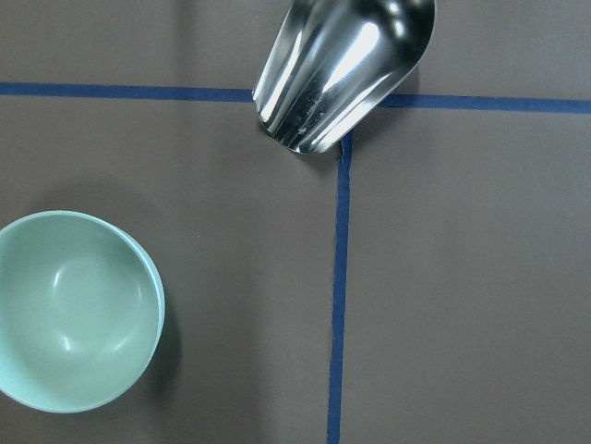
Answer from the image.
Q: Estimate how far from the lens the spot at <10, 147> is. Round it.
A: 34 cm, roughly.
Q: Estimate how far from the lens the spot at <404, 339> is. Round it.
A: 34 cm, roughly.
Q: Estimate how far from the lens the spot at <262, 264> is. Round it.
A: 34 cm, roughly.
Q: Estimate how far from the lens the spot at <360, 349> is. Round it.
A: 34 cm, roughly.
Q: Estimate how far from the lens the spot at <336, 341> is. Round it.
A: 34 cm, roughly.
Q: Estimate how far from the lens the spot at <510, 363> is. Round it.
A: 33 cm, roughly.
